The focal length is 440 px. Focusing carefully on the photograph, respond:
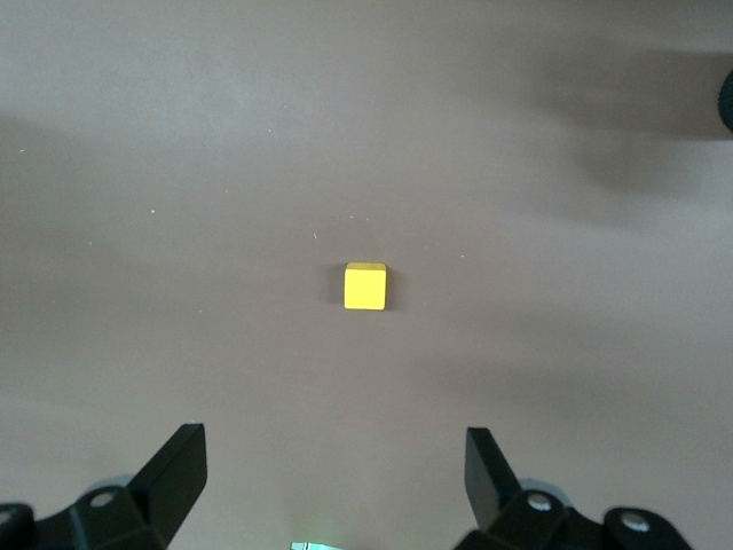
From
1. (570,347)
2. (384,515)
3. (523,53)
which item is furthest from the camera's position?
(384,515)

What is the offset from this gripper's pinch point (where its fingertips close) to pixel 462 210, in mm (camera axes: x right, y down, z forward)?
(129, -145, 402)

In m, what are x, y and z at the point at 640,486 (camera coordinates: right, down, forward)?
(0.389, 0.301, 0.629)

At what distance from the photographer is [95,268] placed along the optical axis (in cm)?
60.9

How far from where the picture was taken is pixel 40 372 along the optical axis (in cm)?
64.8

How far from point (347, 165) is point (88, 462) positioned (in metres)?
0.598

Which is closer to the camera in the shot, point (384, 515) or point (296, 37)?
point (296, 37)

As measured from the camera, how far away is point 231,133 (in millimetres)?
562

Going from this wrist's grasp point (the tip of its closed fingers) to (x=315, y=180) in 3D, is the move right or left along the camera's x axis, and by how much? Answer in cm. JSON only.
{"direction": "left", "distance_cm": 5.8}

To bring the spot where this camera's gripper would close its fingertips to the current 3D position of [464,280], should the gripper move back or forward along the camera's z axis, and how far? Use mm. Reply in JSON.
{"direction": "forward", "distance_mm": 421}

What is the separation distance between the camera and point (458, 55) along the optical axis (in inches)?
20.81

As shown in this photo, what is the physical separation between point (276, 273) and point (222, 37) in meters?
0.300

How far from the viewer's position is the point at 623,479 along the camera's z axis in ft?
2.061

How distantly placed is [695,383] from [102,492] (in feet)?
2.320

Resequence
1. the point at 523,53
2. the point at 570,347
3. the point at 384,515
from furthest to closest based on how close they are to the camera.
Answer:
the point at 384,515 → the point at 570,347 → the point at 523,53

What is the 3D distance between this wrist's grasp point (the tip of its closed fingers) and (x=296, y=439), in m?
0.523

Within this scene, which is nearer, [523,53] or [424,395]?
[523,53]

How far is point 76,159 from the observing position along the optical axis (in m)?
0.580

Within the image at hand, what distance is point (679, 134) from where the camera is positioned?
53.2 cm

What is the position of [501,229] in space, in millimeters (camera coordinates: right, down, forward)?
(169, -60, 568)

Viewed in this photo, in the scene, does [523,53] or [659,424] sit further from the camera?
[659,424]

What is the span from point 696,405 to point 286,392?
1.858 feet

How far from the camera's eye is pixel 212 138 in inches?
22.25

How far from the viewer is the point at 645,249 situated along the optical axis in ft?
1.844

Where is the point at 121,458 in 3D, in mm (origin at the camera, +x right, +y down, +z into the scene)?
(-378, 278, 670)

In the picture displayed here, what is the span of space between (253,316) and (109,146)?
11.48 inches

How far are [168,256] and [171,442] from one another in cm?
51.7
